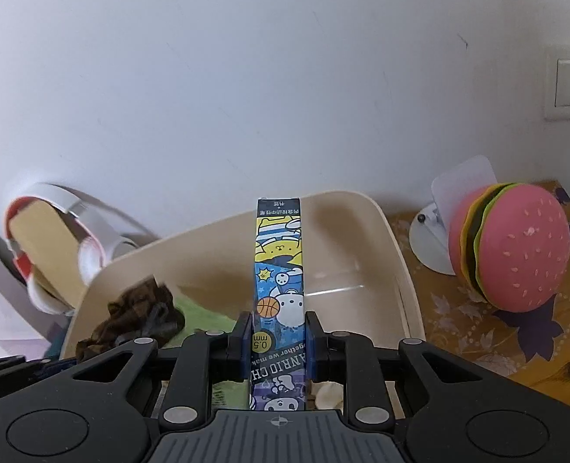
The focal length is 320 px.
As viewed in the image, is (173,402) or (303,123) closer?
(173,402)

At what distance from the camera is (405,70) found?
0.207 meters

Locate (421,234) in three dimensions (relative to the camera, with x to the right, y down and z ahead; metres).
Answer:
(0.124, 0.002, 0.279)

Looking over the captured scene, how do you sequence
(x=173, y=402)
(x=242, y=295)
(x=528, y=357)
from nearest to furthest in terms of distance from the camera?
1. (x=173, y=402)
2. (x=528, y=357)
3. (x=242, y=295)

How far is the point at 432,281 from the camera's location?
249 millimetres

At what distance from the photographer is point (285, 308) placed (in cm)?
11.8

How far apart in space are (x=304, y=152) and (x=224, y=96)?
0.260 feet

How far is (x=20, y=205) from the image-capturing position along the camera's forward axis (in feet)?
0.873

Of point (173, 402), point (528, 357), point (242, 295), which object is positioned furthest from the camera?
point (242, 295)

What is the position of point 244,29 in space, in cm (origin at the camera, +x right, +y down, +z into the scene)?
(-2.8, -14.0, 19.4)

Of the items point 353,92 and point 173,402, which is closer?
point 173,402

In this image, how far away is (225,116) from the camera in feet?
0.792

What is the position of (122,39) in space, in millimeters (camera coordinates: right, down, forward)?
(-122, -146, 193)

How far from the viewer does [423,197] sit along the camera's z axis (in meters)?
0.287

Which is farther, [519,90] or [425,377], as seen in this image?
[519,90]

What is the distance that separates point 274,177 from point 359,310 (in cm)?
13.3

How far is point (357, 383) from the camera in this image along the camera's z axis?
0.222 feet

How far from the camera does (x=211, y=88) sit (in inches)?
8.84

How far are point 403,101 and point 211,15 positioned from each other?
15.5 cm

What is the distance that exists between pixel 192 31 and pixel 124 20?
2.18 inches

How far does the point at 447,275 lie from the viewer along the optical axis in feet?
0.808

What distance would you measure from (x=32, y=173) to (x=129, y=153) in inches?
5.32

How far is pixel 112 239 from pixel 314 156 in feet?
0.683
